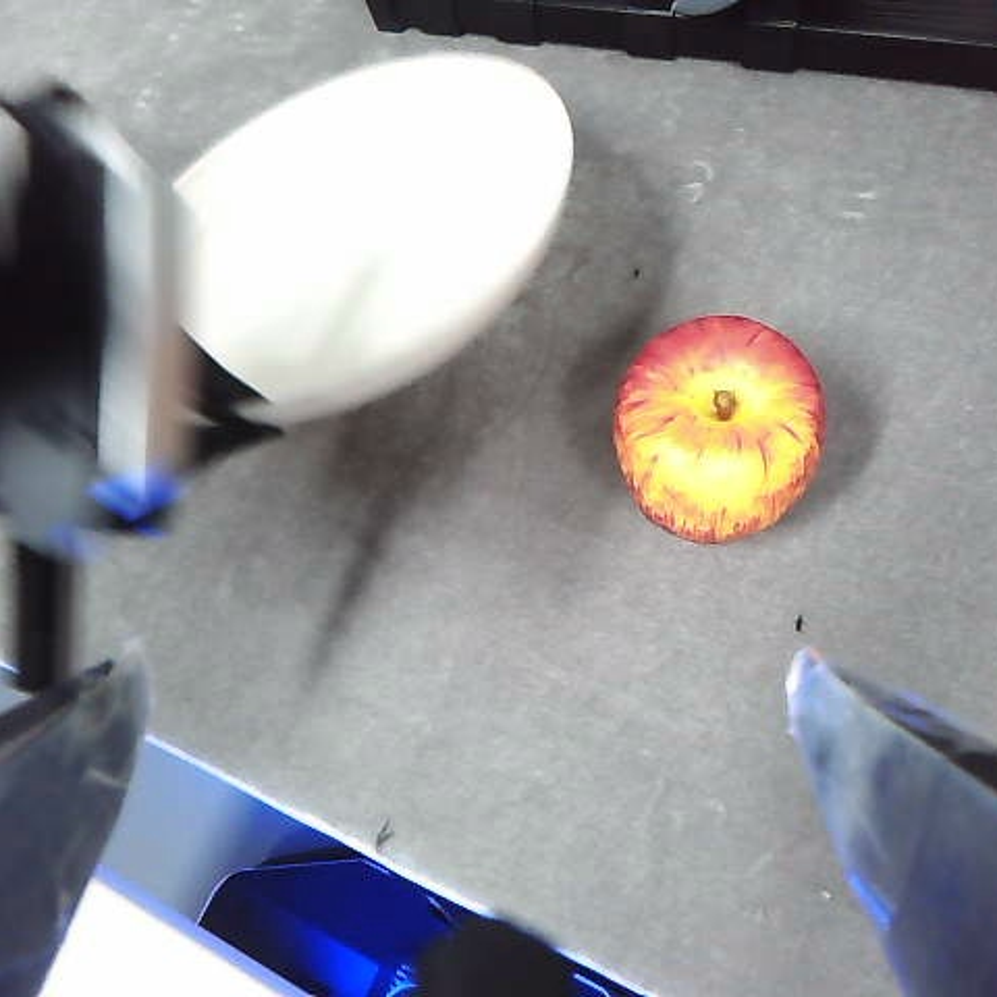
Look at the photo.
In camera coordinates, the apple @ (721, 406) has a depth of 29.9 cm.
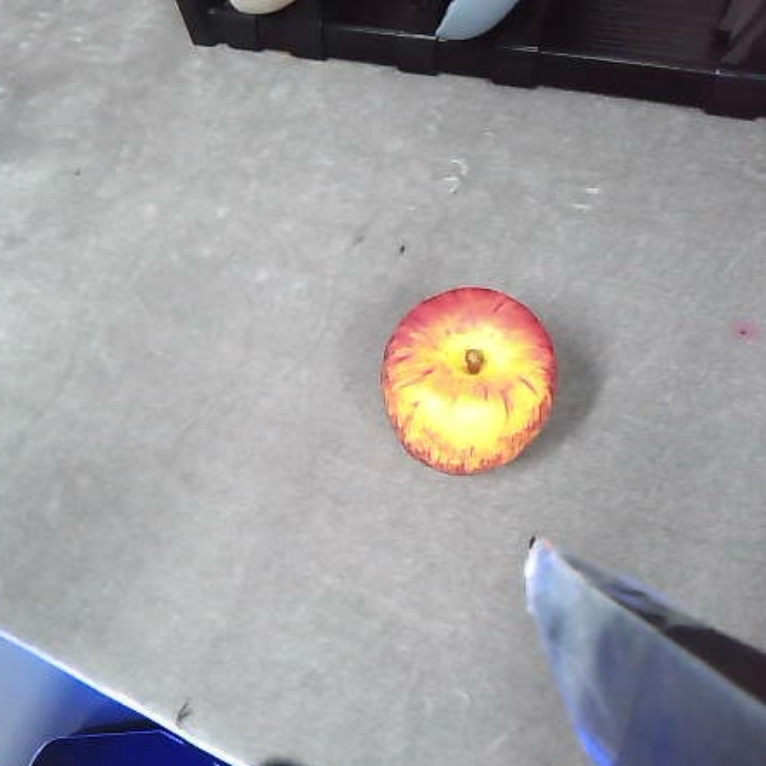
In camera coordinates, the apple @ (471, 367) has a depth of 30.3 cm.
